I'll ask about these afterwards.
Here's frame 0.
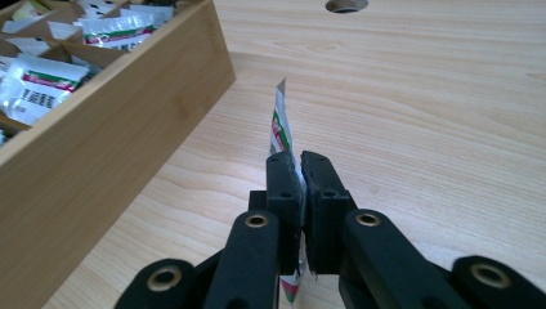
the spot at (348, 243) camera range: 3 inches
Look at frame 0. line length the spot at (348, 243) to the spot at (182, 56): 7 inches
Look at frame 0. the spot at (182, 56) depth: 8 inches
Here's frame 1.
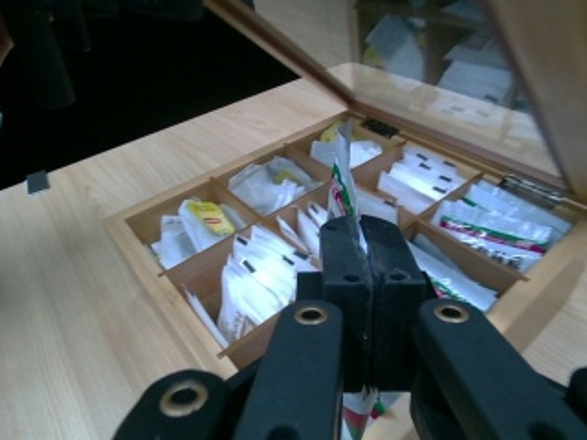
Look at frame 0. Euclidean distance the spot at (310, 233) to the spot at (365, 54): 9 inches
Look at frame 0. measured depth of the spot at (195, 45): 8 inches
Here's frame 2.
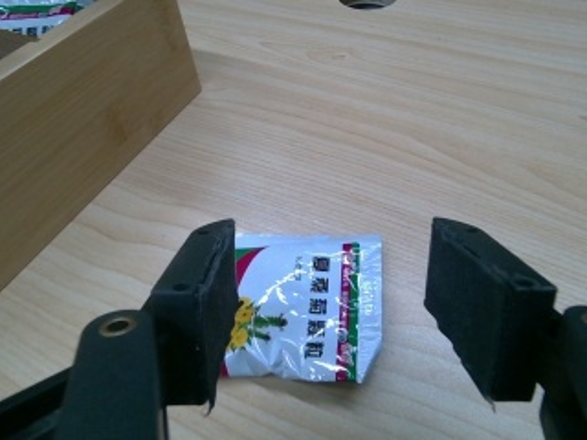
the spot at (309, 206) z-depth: 8 inches
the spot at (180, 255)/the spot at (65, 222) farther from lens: the spot at (65, 222)
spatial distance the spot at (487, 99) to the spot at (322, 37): 5 inches
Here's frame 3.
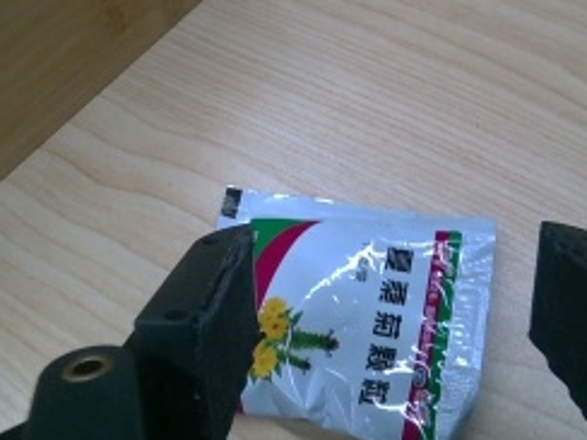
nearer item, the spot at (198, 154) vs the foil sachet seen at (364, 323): the foil sachet seen at (364, 323)
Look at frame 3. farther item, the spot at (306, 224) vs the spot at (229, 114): the spot at (229, 114)
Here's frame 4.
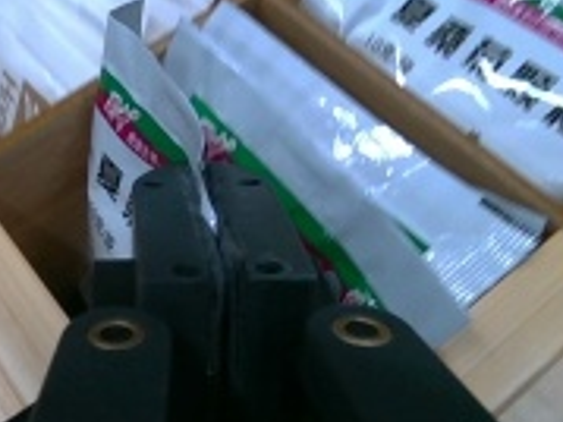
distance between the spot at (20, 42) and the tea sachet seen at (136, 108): 2 inches
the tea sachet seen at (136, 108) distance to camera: 4 inches
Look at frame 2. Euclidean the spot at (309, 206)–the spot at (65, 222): 5 inches
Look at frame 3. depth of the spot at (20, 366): 6 inches
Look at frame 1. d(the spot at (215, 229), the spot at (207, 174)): 2 inches
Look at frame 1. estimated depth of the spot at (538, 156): 9 inches
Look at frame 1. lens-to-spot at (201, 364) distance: 7 inches
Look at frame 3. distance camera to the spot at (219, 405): 3 inches
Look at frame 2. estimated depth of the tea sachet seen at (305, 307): 6 inches
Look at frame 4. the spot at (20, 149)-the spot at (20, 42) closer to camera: the spot at (20, 149)
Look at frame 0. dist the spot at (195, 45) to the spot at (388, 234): 8 inches
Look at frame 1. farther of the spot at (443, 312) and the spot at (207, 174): the spot at (207, 174)
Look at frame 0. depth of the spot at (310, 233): 3 inches
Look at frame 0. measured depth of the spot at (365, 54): 10 inches
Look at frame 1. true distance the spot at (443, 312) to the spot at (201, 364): 6 inches
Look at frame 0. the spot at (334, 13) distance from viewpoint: 13 inches
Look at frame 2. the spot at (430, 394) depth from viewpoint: 6 inches
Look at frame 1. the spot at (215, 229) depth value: 11 inches
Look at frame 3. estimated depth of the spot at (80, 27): 7 inches
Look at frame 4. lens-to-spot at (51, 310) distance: 4 inches
